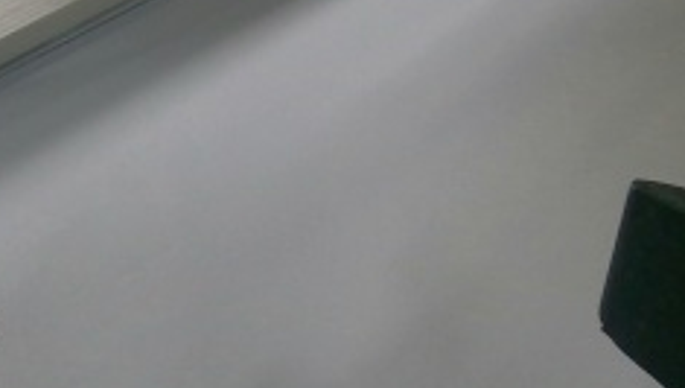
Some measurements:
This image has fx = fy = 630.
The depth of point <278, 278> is 16.7 centimeters.
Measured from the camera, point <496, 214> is 18.4 centimeters away.
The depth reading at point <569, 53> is 23.0 centimeters.
